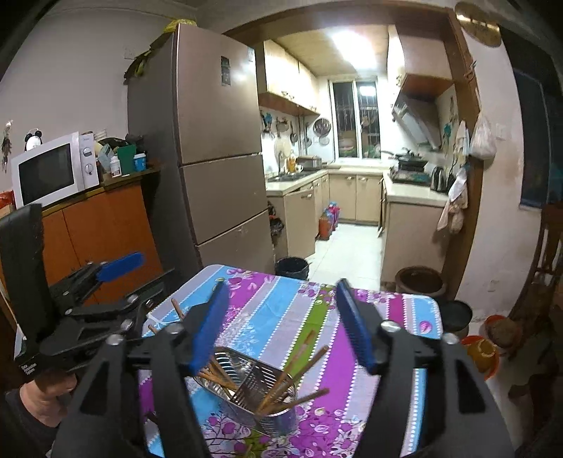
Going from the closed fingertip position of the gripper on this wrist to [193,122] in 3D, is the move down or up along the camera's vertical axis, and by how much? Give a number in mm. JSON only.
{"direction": "up", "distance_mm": 493}

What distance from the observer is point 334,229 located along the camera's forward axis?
2.872 m

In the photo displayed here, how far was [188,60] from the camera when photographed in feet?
2.058

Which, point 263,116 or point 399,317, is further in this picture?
point 263,116

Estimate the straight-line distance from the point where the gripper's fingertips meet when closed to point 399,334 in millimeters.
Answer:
75

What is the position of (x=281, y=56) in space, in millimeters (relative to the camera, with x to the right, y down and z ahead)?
(-9, -1843, 1693)

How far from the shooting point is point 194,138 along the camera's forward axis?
77.7 cm

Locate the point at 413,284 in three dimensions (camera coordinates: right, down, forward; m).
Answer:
(0.952, 0.368, 1.327)

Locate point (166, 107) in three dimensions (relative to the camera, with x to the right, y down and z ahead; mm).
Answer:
(-498, -537, 711)

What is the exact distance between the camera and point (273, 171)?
258.6cm

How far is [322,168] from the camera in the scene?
296.1 centimetres

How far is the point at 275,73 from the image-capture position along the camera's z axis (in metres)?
1.635

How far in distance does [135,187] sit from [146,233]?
224mm

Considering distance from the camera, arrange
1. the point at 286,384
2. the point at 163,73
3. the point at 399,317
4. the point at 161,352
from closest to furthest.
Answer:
the point at 161,352
the point at 286,384
the point at 399,317
the point at 163,73

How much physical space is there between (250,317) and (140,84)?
1.266 metres

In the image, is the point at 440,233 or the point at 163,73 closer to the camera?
the point at 163,73

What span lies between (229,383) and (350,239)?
2.478 m

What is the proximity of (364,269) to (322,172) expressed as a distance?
54.74 inches

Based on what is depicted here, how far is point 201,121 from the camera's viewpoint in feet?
2.589

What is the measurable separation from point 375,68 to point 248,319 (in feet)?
10.966

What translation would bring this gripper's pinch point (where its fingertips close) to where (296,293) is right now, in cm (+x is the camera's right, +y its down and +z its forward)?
(3.8, 13.2, 46.4)

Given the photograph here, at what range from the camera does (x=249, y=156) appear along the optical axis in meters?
1.103

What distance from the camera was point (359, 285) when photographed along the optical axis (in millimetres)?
1722

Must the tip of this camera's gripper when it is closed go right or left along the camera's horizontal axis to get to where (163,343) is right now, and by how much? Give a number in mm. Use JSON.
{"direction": "left", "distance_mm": 46}

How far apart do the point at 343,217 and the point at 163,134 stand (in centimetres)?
268.6

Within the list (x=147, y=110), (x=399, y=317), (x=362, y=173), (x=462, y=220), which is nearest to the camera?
(x=399, y=317)

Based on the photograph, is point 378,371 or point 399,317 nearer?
point 378,371
